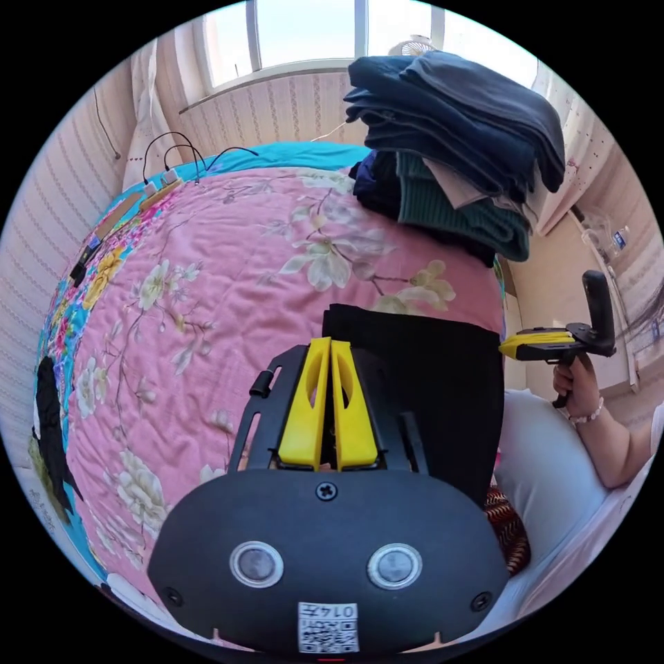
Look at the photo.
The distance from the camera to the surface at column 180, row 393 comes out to 207 millimeters.
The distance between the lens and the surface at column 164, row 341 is 232 millimeters.
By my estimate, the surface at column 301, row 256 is 275 millimeters from the camera.
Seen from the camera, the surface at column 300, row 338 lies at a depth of 229 millimeters.
